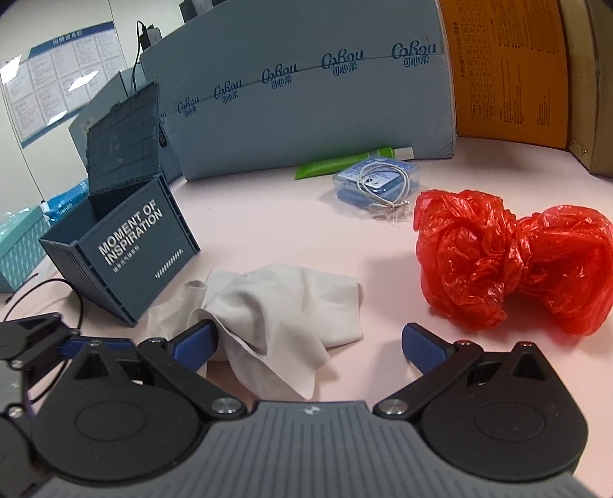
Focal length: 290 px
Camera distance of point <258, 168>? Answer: 425 mm
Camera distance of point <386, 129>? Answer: 320 mm
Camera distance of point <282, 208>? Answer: 310 mm
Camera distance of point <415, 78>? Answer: 265 mm
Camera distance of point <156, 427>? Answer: 44 mm
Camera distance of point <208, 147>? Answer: 425 mm
